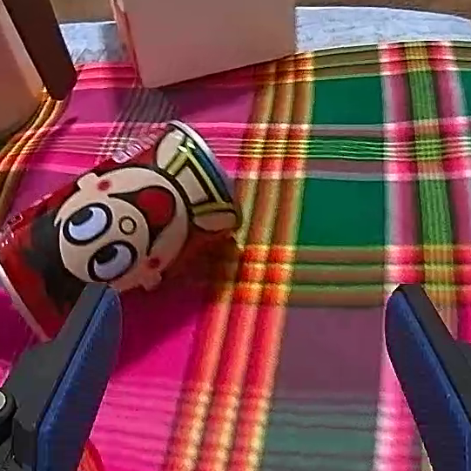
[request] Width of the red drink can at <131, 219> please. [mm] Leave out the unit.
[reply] 45
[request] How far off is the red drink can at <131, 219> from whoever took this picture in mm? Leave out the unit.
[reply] 172
